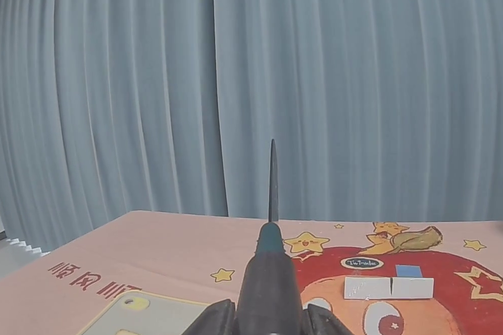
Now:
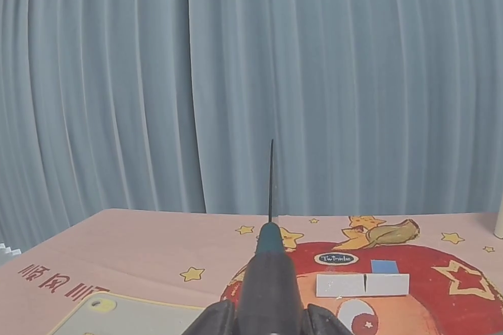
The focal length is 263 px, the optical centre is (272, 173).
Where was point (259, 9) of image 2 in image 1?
[283, 18]
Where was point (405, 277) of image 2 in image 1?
[429, 281]
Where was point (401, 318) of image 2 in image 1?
[426, 320]
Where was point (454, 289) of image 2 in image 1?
[475, 294]
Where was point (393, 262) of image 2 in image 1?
[417, 267]
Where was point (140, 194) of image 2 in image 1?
[164, 197]
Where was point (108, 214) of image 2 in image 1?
[135, 215]
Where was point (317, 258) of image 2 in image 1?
[344, 262]
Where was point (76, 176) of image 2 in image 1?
[100, 178]
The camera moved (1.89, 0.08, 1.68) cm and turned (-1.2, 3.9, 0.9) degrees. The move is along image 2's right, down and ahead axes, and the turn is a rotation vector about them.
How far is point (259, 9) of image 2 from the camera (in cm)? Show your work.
Match in image 1: (283, 18)
Lens distortion: too large to triangulate
Estimated depth ≈ 94.1 cm
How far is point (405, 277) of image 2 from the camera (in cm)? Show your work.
Match in image 1: (429, 281)
Lens distortion: too large to triangulate
Estimated depth ≈ 29.1 cm
